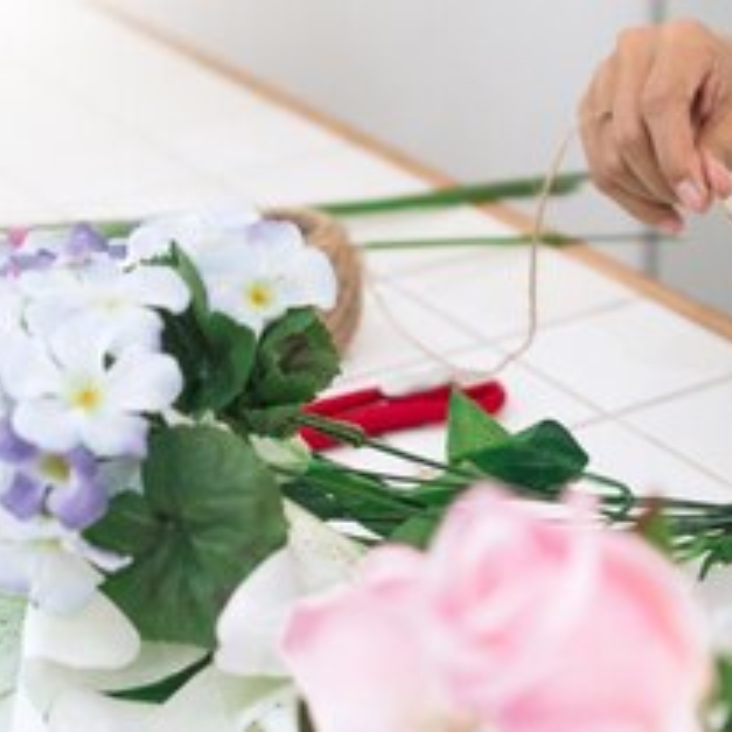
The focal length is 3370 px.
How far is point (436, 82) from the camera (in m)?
1.900
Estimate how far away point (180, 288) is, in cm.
96.0
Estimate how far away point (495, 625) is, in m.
0.746
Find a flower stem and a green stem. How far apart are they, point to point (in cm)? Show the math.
Flower stem: pixel (513, 239), depth ≈ 145.3 cm
Green stem: pixel (327, 208), depth ≈ 149.5 cm
Difference across the image ≈ 8.4 cm
Depth difference = 149.5 - 145.3 = 4.2 cm
Distance = √(difference across the image² + depth difference²) = √(8.4² + 4.2²) = 9.4 cm
